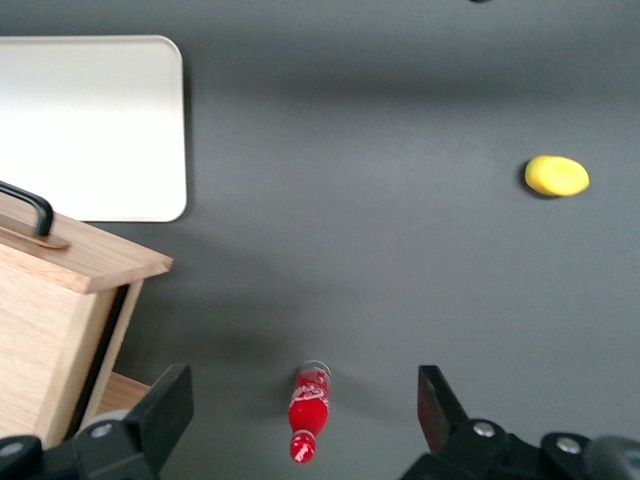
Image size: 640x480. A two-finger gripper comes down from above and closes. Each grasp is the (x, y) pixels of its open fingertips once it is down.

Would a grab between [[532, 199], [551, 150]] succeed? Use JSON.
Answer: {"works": true}

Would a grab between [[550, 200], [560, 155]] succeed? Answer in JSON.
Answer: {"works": true}

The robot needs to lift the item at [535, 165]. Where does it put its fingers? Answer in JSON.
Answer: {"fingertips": [[546, 201], [557, 152]]}

